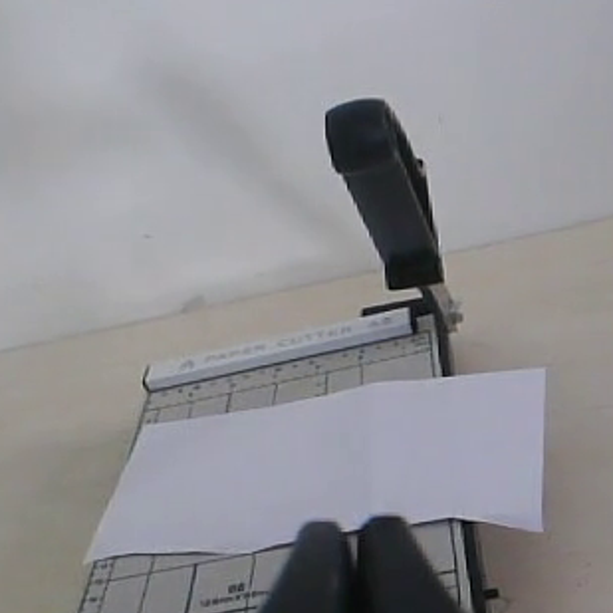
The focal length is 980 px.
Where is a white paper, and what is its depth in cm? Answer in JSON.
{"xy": [429, 449], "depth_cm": 46.3}
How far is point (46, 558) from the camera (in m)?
0.53
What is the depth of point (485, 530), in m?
0.46
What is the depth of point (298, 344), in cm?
56.3
